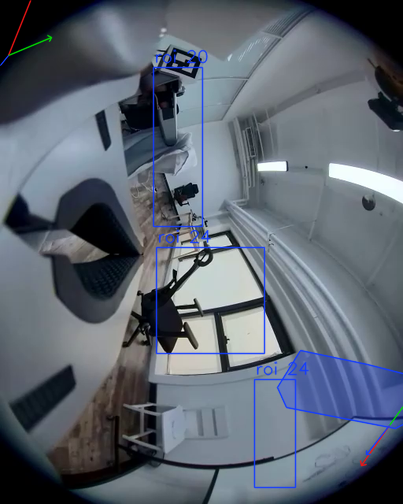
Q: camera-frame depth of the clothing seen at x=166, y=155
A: About 18.0 centimetres
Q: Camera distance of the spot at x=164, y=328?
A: About 94.2 centimetres
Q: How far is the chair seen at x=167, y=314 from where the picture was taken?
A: About 110.5 centimetres
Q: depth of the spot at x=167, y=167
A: About 20.1 centimetres
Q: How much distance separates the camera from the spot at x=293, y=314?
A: About 118.3 centimetres
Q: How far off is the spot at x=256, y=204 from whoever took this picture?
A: About 393.3 centimetres
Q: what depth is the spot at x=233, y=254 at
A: About 290.6 centimetres
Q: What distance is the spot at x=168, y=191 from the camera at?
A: About 367.5 centimetres
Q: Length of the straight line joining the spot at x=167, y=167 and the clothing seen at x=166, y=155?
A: About 2.4 centimetres
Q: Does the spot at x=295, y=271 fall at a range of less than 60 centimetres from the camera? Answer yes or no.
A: No
